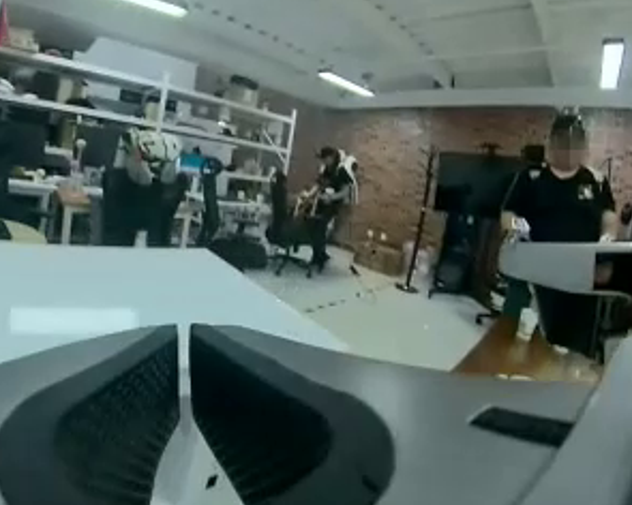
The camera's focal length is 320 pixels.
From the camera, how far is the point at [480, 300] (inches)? 171.4 inches
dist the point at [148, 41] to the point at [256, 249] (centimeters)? 271.8 centimeters
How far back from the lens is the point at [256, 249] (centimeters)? 265.7 centimeters
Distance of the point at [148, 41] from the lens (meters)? 2.806 meters
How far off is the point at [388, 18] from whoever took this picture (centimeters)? 297.0 centimeters
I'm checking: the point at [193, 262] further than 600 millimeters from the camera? no
